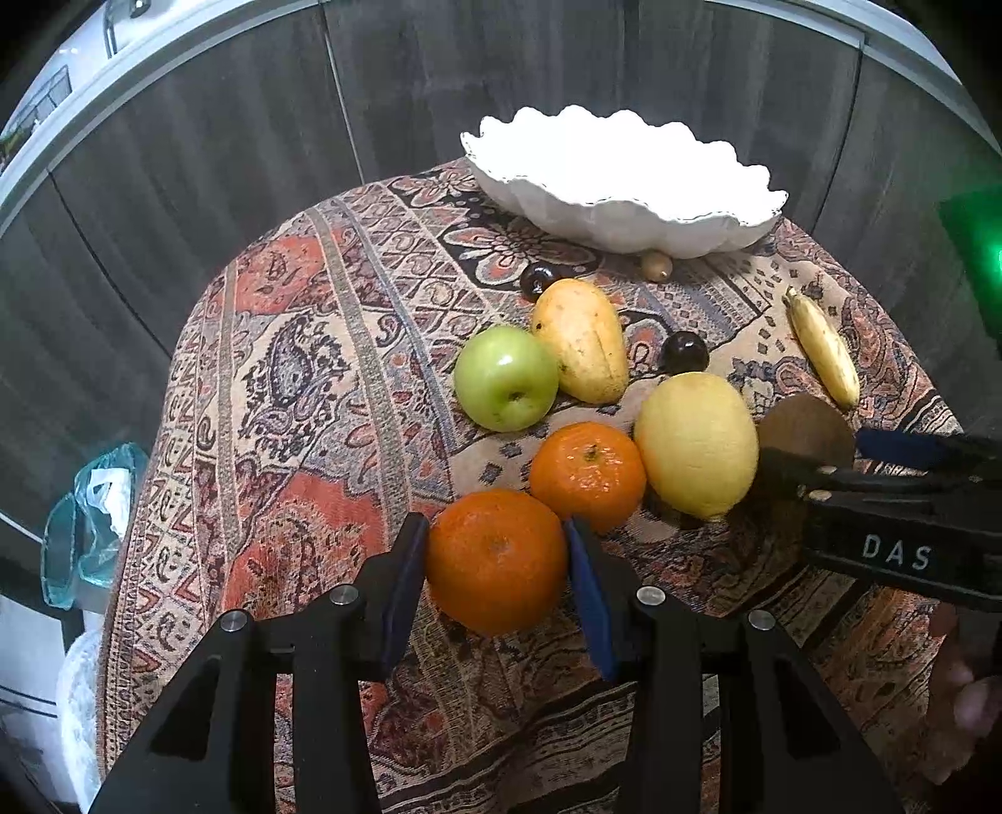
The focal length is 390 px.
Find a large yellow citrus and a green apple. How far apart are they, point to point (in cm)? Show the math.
Large yellow citrus: pixel (695, 444), depth ≈ 13.1 cm
Green apple: pixel (506, 377), depth ≈ 16.2 cm
Offset across the image ≈ 7.6 cm
Depth offset = 16.2 - 13.1 = 3.1 cm
Distance = √(offset across the image² + depth offset²) = √(7.6² + 3.1²) = 8.2 cm
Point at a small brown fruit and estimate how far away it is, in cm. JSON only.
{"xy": [655, 266], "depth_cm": 23.5}
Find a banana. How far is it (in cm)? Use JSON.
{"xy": [821, 350], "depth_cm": 18.3}
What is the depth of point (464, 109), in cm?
39.8
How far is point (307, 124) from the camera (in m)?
0.324
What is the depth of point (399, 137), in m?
0.399
